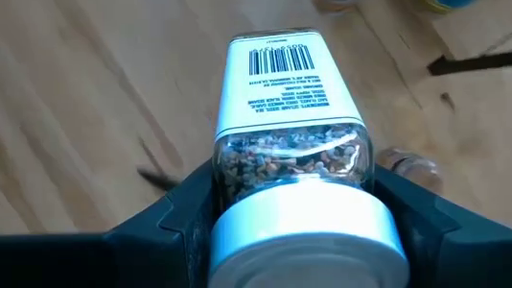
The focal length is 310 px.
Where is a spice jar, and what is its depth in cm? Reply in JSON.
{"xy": [305, 231], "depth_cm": 5.8}
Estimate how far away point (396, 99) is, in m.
0.296
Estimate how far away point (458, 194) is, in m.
0.298
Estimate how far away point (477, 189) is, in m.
0.297
